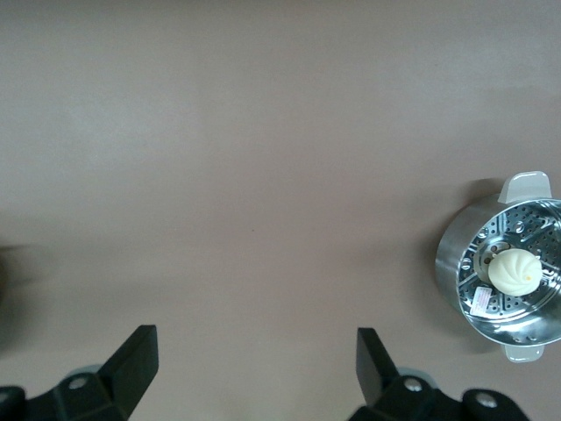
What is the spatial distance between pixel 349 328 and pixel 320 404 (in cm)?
16.5

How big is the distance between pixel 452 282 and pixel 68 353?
0.680m

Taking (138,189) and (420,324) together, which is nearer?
(138,189)

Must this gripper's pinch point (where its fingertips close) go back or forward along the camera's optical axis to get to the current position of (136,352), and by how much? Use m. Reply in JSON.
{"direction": "back", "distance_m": 0.036}

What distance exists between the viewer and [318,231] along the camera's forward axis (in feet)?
1.892

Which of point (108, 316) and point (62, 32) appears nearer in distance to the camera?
point (62, 32)

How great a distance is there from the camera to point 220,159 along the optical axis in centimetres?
55.3

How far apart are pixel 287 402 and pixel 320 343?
13.6 cm

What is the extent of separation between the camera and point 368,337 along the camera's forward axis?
135 millimetres

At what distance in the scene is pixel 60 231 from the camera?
1.879ft

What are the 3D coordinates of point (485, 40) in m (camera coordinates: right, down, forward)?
(0.315, -0.266, 0.522)

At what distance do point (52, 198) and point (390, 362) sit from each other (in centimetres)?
61.7

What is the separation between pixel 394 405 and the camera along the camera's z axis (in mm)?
95

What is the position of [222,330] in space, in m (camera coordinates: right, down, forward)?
(-0.109, 0.213, 0.609)

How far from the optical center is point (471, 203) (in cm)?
57.0

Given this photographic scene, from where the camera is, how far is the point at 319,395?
63.4 cm

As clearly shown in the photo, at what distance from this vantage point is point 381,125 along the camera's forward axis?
0.545 m

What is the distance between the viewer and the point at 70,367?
0.620 m

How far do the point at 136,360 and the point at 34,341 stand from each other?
0.648m

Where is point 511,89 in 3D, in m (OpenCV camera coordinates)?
(0.365, -0.196, 0.536)

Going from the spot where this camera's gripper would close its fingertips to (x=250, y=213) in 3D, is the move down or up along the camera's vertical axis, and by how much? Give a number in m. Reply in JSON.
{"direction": "up", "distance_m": 0.057}

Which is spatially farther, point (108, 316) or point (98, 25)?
point (108, 316)

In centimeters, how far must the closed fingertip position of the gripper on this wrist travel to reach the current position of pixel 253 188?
41.2

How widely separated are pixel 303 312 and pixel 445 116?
40.7 centimetres

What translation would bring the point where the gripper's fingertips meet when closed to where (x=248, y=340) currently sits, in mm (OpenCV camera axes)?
(-51, 174, 449)
